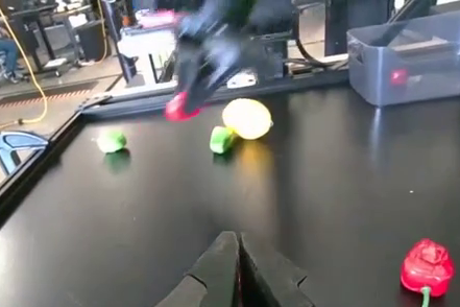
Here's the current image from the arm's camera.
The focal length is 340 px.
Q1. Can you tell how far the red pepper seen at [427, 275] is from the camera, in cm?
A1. The depth is 21.0 cm.

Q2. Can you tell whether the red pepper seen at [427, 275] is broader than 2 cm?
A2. yes

